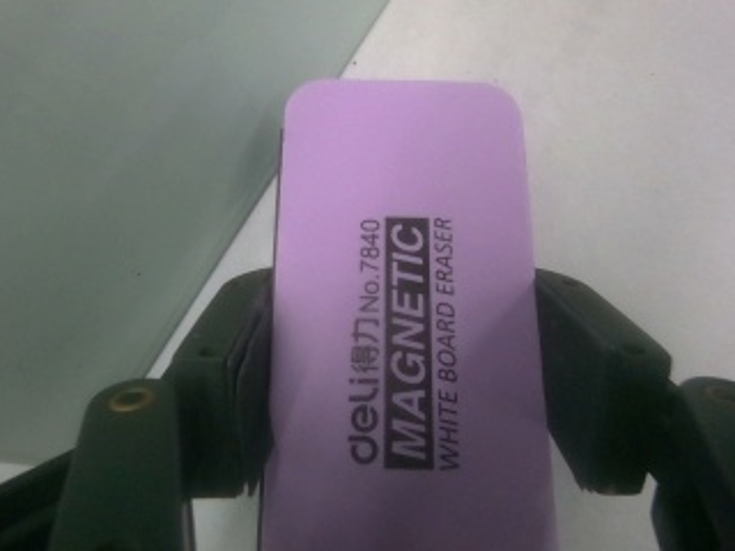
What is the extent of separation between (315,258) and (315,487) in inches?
1.43

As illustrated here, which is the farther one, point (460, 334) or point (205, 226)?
point (205, 226)

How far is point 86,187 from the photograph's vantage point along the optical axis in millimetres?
88

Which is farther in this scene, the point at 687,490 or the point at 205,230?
the point at 205,230

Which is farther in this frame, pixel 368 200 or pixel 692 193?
pixel 692 193

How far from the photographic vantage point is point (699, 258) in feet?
0.439

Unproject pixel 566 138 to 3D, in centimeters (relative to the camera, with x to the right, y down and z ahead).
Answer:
(5.5, -3.8, 14.1)

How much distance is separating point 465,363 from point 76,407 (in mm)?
81

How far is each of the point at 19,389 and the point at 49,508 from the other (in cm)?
4.0

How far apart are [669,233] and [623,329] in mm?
77

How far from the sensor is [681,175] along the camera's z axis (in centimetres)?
14.0

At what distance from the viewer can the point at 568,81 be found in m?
0.146

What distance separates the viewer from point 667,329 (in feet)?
0.420

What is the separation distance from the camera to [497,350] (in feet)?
0.270

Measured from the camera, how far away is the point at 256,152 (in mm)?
123

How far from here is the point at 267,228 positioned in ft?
0.419

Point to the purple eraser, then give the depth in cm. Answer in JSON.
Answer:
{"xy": [405, 334], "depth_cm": 8.1}

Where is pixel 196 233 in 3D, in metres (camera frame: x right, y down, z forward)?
(-0.040, -0.010, 0.115)
